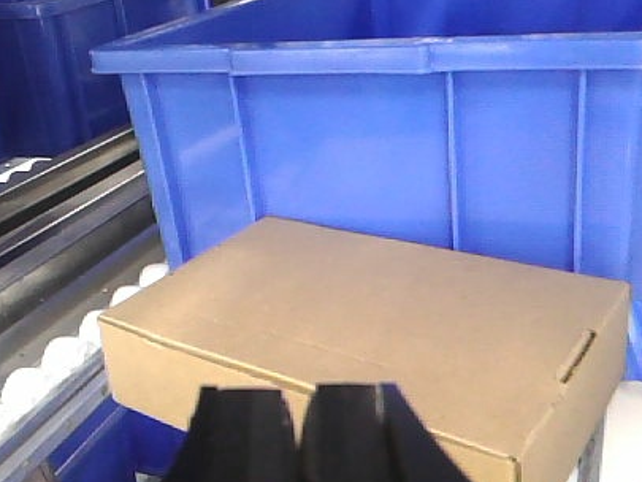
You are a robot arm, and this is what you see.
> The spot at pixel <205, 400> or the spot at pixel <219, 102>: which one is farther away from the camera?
The spot at pixel <219, 102>.
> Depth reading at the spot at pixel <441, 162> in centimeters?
43.1 centimeters.
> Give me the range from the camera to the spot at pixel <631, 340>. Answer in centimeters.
42.3 centimeters.
